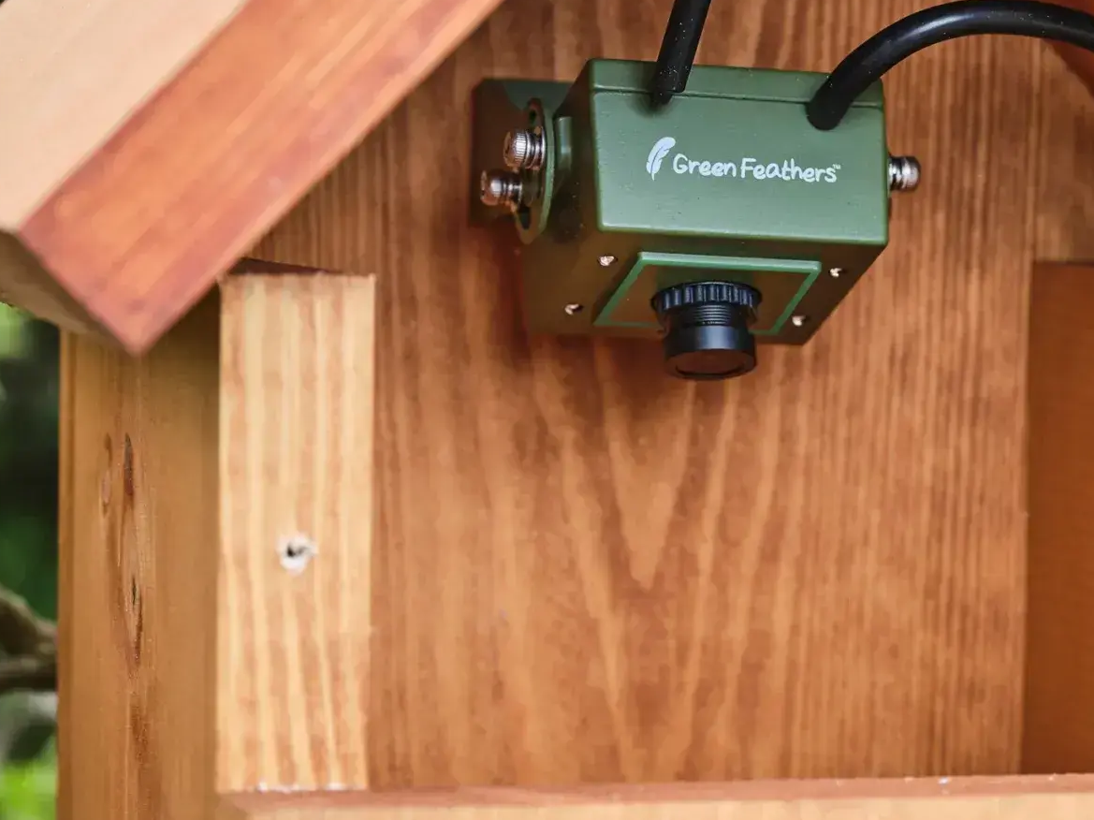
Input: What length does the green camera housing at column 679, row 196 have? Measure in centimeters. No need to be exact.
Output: approx. 6 cm
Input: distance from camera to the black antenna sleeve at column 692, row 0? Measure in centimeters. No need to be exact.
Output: approx. 50 cm
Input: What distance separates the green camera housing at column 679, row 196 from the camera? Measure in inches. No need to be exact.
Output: approx. 20 in
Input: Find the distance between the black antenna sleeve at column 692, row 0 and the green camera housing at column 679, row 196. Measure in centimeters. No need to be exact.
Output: approx. 3 cm
